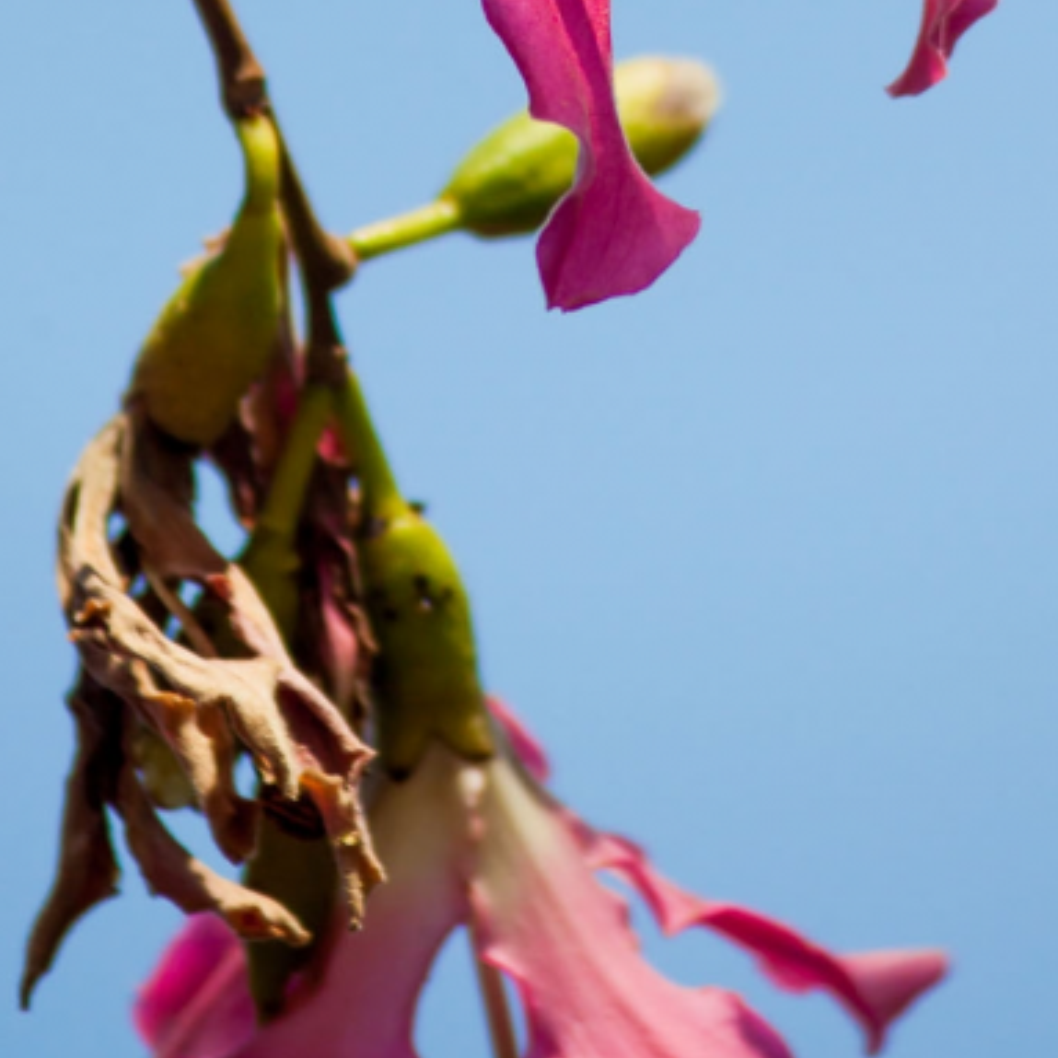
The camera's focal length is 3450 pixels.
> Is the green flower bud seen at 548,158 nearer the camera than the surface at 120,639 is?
No
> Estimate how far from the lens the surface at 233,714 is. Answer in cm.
40.2
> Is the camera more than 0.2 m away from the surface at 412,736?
Yes
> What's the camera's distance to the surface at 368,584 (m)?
0.462
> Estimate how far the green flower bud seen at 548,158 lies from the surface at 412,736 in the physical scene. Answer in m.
0.084
